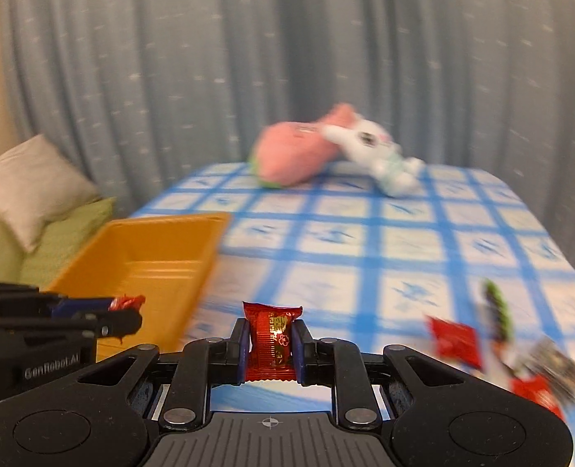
1. Depth ordering question: the surface at 234,198 in front of the surface at 221,286 relative to the camera? Format: JSON
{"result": false}
2. What is the depth value of the surface at 94,422 (cm)? Format: JSON
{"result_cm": 4.5}
3. What distance is the surface at 141,261 from the camera at (cm)? Format: JSON
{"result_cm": 44.6}
4. What distance separates the surface at 394,423 from the camera (cm)? Format: JSON
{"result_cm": 5.3}
5. what's the real distance the surface at 234,198 to the surface at 402,72
[cm] Format: JSON
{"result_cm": 52.0}
6. Is the surface at 122,40 nearer than 30 cm to the camera or not? Format: JSON
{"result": false}
7. How far back from the lens is the surface at 402,72 (cm)? Format: JSON
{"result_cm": 66.0}
8. How far would I have to move to get from the surface at 394,423 to the surface at 94,422 in a straight line (cm)? Format: JSON
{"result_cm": 6.2}
